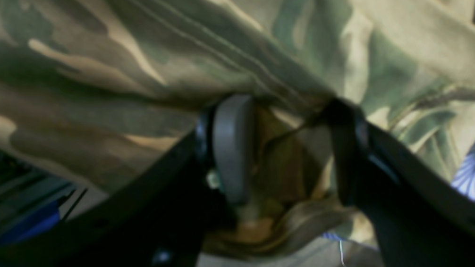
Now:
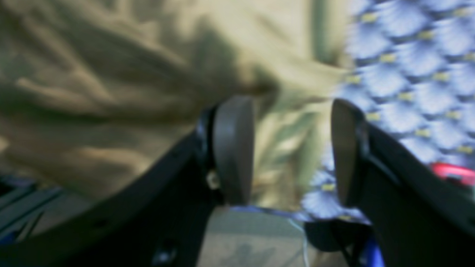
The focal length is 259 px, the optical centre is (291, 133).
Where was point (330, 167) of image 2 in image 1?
hidden
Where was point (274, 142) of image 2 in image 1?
hidden
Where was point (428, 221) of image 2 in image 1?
on the gripper
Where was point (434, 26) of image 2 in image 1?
out of view
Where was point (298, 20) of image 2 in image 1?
out of view
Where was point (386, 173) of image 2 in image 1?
on the gripper
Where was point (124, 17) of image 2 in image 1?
out of view
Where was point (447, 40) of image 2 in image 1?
out of view
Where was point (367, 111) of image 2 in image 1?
out of view
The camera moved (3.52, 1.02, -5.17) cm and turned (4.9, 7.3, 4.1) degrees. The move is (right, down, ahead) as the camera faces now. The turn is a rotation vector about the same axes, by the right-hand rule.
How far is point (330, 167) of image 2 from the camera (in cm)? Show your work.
Same point in image 1: hidden, so can't triangulate
Estimated depth ≈ 17.8 cm
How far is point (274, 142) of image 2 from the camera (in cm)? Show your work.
Same point in image 1: hidden, so can't triangulate
Estimated depth ≈ 16.6 cm
